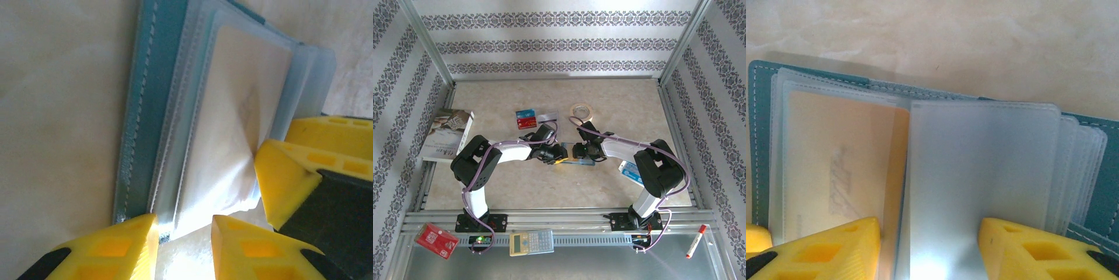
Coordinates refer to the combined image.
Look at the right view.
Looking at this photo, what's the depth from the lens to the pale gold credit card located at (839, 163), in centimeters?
The pale gold credit card located at (839, 163) sits about 9.4 centimeters away.
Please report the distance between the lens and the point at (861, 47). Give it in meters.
0.097 meters, roughly.
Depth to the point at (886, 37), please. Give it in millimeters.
Somewhere near 94 millimeters.
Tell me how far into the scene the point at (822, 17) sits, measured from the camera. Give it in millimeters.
99 millimeters or so.
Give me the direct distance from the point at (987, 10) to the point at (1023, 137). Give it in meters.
Estimated: 0.049 meters.
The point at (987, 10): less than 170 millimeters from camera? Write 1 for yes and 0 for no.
1
